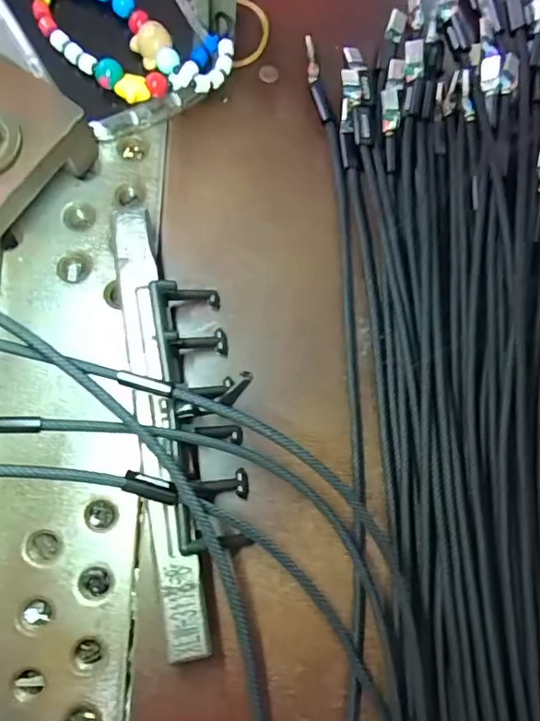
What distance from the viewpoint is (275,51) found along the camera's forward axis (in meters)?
0.27

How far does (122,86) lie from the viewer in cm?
24.0

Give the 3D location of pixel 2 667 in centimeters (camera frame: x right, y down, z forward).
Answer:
(-10.0, 11.6, 18.9)

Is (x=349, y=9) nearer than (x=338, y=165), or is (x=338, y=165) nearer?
(x=338, y=165)

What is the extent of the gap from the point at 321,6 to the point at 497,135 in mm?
112

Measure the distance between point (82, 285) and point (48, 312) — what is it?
1.9 centimetres

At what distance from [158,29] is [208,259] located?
10.2 centimetres

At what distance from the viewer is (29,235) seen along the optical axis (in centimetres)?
23.7

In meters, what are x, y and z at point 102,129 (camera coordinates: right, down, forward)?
(-0.077, -0.106, 0.251)

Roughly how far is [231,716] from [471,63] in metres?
0.32

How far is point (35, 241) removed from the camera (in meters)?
0.24

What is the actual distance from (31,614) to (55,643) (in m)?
0.01

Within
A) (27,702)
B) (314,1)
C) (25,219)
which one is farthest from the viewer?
(314,1)

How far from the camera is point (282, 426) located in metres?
0.22

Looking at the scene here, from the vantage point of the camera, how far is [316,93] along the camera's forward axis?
264 mm

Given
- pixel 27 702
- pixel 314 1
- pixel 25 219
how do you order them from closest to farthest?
1. pixel 27 702
2. pixel 25 219
3. pixel 314 1

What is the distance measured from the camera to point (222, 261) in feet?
0.79

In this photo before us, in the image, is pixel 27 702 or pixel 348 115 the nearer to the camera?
pixel 27 702

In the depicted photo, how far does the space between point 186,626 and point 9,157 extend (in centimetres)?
19.0

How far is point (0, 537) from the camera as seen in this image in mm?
201

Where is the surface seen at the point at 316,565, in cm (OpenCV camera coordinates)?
(1.9, 8.4, 20.7)

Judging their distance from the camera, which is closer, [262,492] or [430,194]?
[262,492]

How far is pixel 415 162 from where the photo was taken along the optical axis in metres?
0.26
